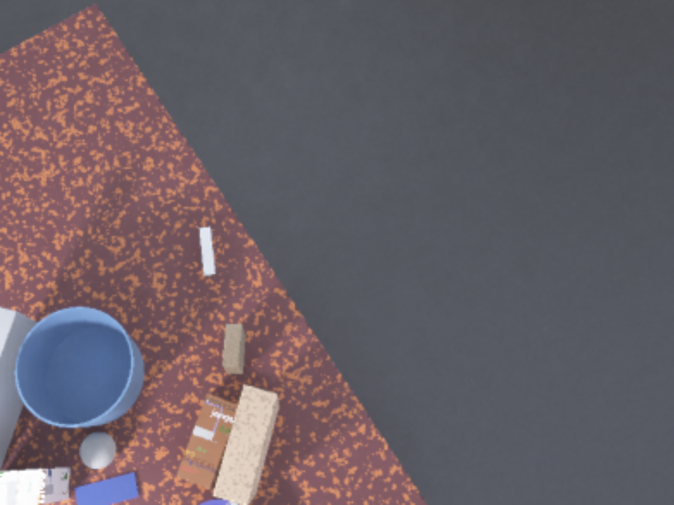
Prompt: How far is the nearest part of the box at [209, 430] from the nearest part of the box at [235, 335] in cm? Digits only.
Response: 3.1

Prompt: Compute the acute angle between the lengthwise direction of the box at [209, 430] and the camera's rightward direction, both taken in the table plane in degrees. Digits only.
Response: 72

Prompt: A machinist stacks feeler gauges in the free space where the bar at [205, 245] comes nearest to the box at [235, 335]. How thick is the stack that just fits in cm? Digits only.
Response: 7.6

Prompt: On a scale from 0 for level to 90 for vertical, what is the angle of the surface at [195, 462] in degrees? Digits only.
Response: 0

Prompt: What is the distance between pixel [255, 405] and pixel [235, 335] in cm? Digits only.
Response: 14.9

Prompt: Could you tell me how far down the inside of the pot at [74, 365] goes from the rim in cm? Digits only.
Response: 9.2

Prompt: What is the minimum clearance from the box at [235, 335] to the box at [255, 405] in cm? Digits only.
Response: 3.2

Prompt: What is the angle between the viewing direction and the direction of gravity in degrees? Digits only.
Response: 15

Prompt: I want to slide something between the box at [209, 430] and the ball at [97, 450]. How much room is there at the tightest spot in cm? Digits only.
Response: 7.6

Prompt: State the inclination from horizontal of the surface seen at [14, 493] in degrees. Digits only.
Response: 0

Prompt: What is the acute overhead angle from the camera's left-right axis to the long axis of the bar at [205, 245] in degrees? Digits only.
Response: 81

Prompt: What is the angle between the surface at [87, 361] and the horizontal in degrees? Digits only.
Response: 0

